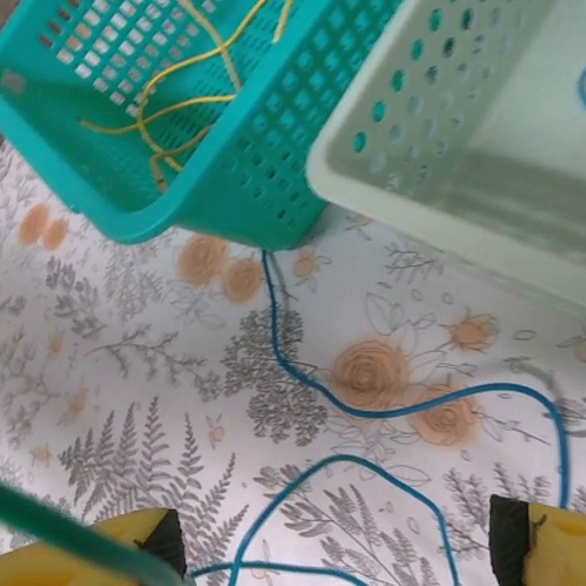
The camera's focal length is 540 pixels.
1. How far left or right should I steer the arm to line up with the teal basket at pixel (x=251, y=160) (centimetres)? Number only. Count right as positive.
-3.5
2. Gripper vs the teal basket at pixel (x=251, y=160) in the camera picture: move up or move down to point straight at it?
up
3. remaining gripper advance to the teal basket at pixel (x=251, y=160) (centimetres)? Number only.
16.7
